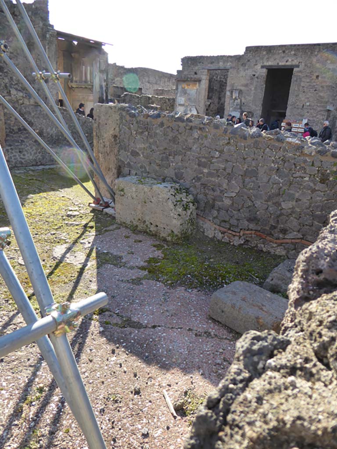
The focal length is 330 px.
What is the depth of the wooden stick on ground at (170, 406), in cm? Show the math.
Endpoints: (163, 390), (176, 418)
Actual span ~ 24.5 cm
Span in the image = sqrt((176 - 163)**2 + (418 - 390)**2) = 31 px
Distance = focal length * actual span / span in the image = 330 * 24.5 / 31 = 260.8 cm
